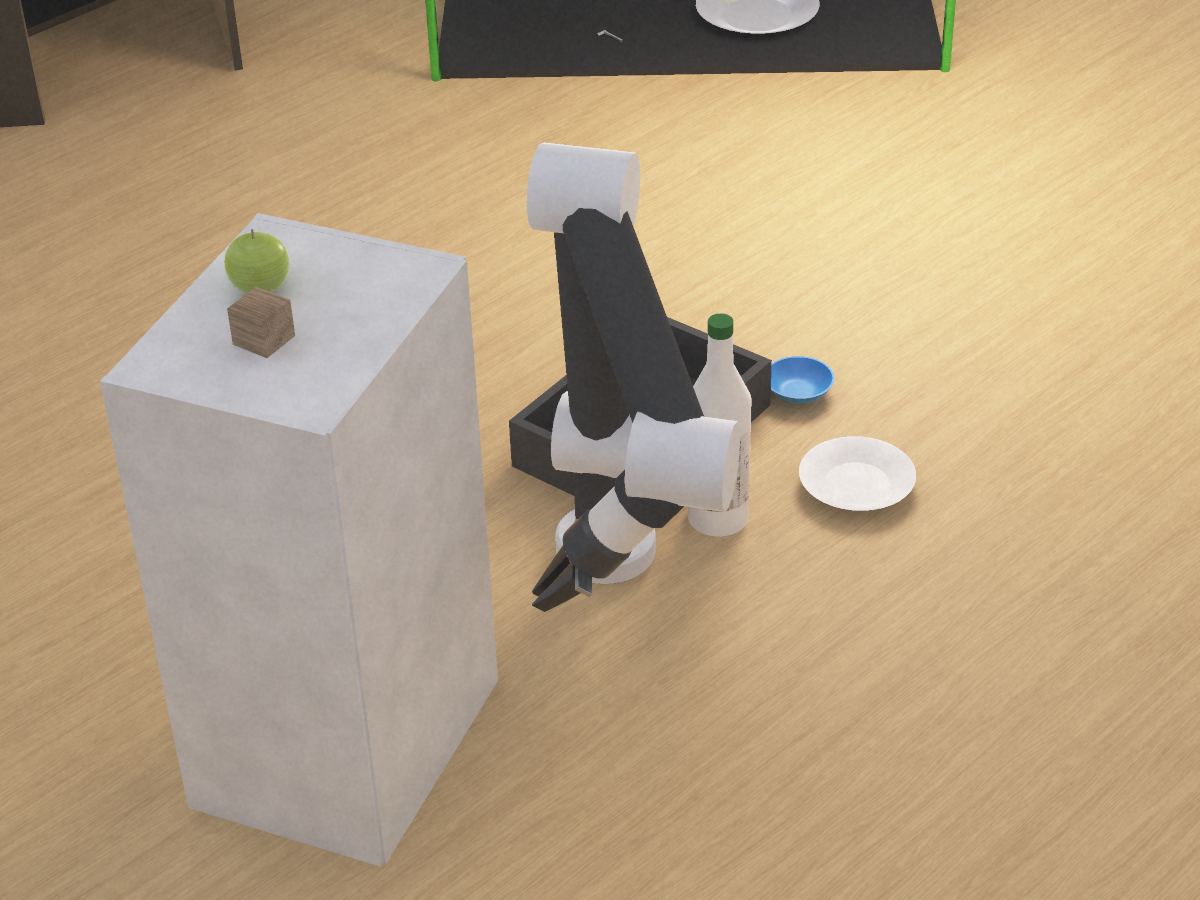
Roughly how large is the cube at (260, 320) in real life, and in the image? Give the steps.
Physical span ~ 6.9 cm
Endpoints: (256, 287), (266, 357)
Span in the image = sqrt((266 - 256)**2 + (357 - 287)**2) = 71 px
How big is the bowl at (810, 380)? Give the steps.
Physical span ~ 8.3 cm
Endpoints: (771, 380), (833, 380)
Span in the image = 833 - 771 = 62 px
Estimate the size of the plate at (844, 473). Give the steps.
Physical span ~ 14.6 cm
Endpoints: (799, 473), (915, 473)
Span in the image = 915 - 799 = 116 px
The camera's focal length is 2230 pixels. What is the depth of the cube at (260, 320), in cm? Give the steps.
Depth = focal length * physical span / span in the image = 2230 * 6.9 / 71 = 216.7 cm
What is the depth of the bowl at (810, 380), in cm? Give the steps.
Depth = focal length * physical span / span in the image = 2230 * 8.3 / 62 = 298.5 cm
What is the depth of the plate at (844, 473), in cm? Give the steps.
Depth = focal length * physical span / span in the image = 2230 * 14.6 / 116 = 280.7 cm
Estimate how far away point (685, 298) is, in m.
3.166
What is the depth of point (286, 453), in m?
2.033
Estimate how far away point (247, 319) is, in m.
2.077
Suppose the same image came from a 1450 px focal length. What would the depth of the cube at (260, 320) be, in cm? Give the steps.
Depth = focal length * physical span / span in the image = 1450 * 6.9 / 71 = 140.9 cm
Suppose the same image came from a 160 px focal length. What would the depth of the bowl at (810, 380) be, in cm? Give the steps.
Depth = focal length * physical span / span in the image = 160 * 8.3 / 62 = 21.4 cm
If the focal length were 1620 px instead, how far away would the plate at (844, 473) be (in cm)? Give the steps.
Depth = focal length * physical span / span in the image = 1620 * 14.6 / 116 = 203.9 cm
